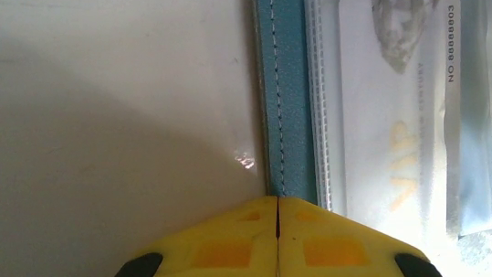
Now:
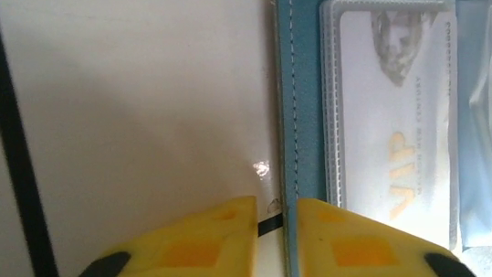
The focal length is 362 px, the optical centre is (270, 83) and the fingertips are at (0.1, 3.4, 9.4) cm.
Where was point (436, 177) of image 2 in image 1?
[435, 166]
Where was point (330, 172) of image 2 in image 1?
[320, 170]
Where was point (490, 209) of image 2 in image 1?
[483, 195]
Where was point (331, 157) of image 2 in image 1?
[321, 155]
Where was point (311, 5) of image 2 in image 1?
out of view
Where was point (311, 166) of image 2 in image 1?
[299, 166]
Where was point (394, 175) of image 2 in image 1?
[396, 167]
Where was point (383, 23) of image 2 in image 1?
[385, 7]
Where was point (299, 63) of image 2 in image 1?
[283, 56]
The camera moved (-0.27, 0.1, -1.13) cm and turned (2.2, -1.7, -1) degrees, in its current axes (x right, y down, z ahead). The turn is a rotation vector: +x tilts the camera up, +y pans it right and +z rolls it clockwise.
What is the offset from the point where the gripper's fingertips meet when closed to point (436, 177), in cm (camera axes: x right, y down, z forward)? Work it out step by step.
Match in image 1: (435, 166)
Lens distortion: too large to triangulate
Depth: about 11.9 cm
Right of the camera = (x - centre x) * depth / focal length = (436 - 270) * 11.9 / 362 = 5.5 cm
Down from the camera = (y - centre y) * depth / focal length = (177 - 83) * 11.9 / 362 = 3.1 cm
Offset = (right, down, depth) - fingertips = (5.5, 3.1, 11.9) - (0.1, 3.4, 9.4) = (5.4, -0.3, 2.5) cm
Between the fingers? no
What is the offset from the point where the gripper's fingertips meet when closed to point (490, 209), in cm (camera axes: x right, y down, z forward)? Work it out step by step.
Match in image 1: (483, 195)
Lens distortion: small
Without the rotation = (483, 195) rotated by (-2.2, 1.7, 1) degrees = (498, 217)
Shift in x = 498 - 490 = 8 px, too small to triangulate
Depth: about 14.1 cm
Right of the camera: about 8.7 cm
Down from the camera: about 5.0 cm
Offset = (right, down, depth) - fingertips = (8.7, 5.0, 14.1) - (0.1, 3.4, 9.4) = (8.6, 1.6, 4.7) cm
Between the fingers? no
